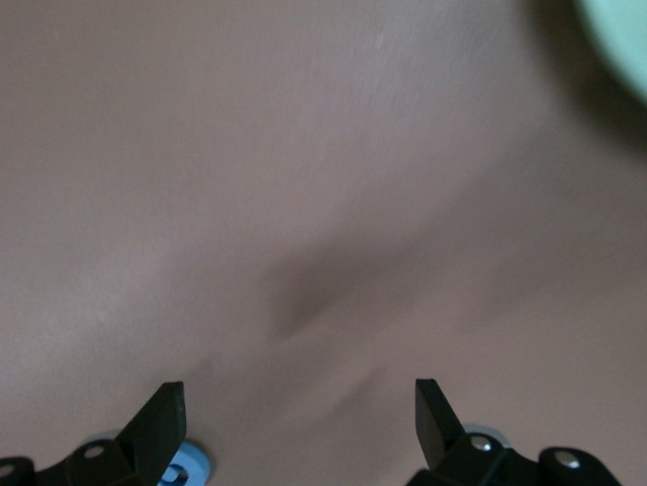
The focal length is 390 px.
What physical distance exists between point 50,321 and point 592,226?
0.896 feet

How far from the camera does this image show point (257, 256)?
0.191 metres

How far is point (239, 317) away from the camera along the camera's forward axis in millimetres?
196

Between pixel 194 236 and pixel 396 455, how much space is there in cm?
15.4

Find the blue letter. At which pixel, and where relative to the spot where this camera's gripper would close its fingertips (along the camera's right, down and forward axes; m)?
(181, 470), offset (-0.065, 0.059, 0.040)

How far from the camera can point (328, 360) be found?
0.198m

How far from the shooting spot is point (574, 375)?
19.8 centimetres

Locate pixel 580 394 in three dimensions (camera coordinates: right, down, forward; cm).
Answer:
(13.1, 7.7, 19.9)

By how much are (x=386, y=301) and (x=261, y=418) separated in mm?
90

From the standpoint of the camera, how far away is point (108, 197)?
18.7 centimetres

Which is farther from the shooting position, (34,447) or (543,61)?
(34,447)

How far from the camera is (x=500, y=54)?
17.6 cm

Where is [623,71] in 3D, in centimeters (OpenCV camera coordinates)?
(11.9, -6.9, 15.5)

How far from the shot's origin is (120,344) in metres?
0.198

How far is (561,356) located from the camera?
0.197m

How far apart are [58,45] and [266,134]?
103mm

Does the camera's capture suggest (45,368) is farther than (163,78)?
Yes
